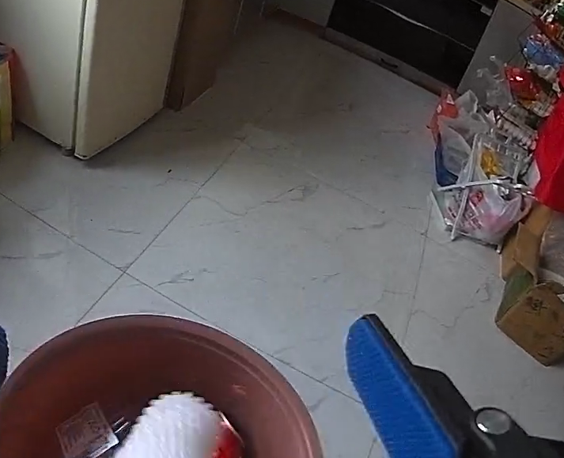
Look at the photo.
Question: how far away is the spot at x=491, y=74 from the spot at x=300, y=54
Report lengths in m. Number only.
Answer: 1.07

Question: how far away is the spot at x=244, y=86 from the spot at x=305, y=208
Report lengths in m. Number only.
Answer: 0.78

Question: how far away is the spot at x=378, y=281 from the spot at x=28, y=337
Report lengths in m. Number only.
Answer: 1.06

Question: Which sits further from the lens, the spot at x=300, y=54 or the spot at x=21, y=119?
Answer: spot at x=300, y=54

Question: Judge whether the spot at x=378, y=281 lies more than 1 meter away from the camera. Answer yes or no.
Answer: Yes

Question: distance from camera to the spot at x=491, y=74 in m? Number only.
Answer: 2.33

